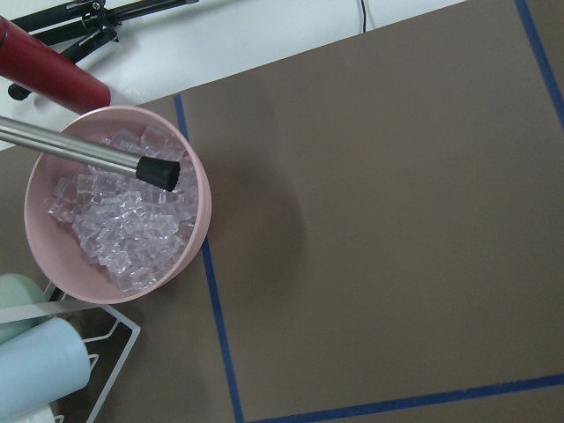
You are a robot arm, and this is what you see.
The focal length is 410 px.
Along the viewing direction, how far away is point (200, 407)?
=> Approximately 42.7 cm.
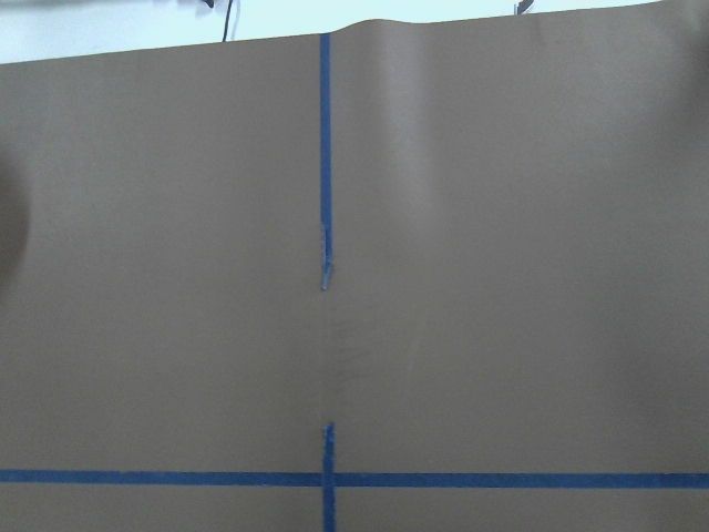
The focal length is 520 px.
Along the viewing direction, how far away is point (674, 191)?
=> Approximately 41.3 cm.
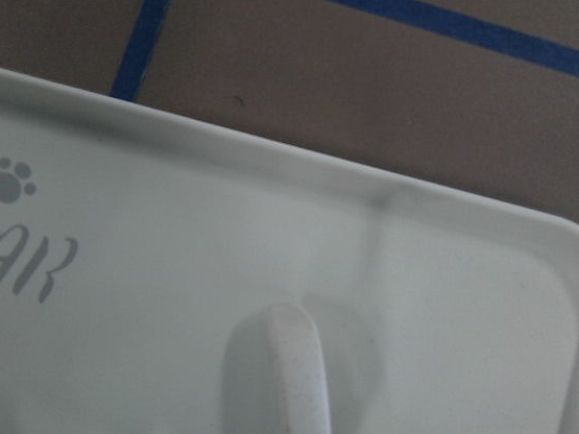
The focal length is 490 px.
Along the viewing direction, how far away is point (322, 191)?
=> Approximately 17.0 cm.
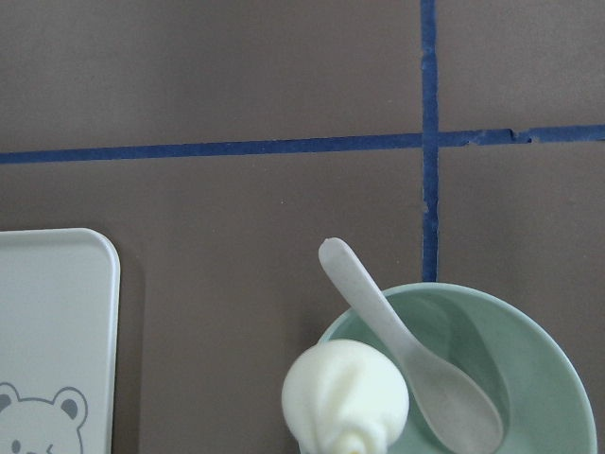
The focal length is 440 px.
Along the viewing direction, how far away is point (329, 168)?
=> Approximately 29.7 cm.
